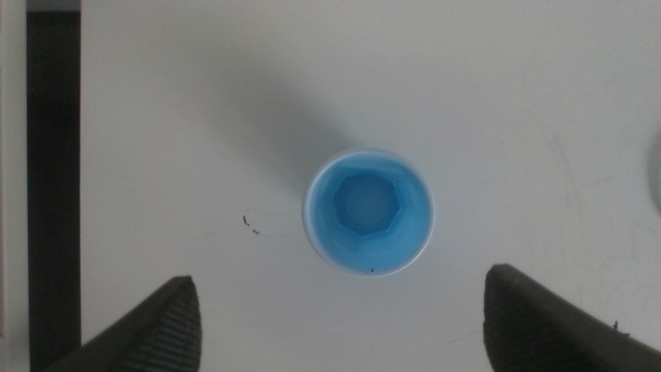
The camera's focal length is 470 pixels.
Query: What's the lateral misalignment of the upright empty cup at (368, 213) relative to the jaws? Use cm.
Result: 2 to the right
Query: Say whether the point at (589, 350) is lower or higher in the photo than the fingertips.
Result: Lower.
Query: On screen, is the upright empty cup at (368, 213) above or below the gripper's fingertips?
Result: Above.
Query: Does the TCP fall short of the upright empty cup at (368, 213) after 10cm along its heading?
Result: Yes.
